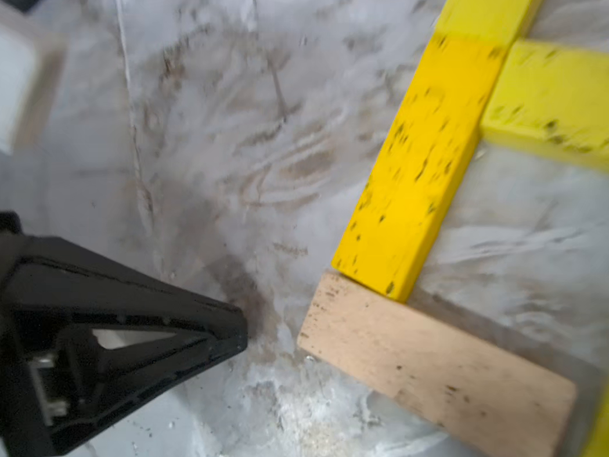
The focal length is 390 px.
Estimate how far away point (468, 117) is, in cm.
13.5
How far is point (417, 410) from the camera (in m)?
0.128
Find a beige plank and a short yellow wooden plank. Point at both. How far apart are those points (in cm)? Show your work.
Beige plank: pixel (494, 398), depth ≈ 12.0 cm
Short yellow wooden plank: pixel (420, 165), depth ≈ 13.9 cm
Offset in the image plane ≈ 7.3 cm
Depth offset = 13.9 − 12.0 = 1.9 cm
Total distance = √(offset in the image plane² + depth offset²) = √(7.3² + 1.9²) = 7.5 cm
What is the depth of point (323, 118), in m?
0.177
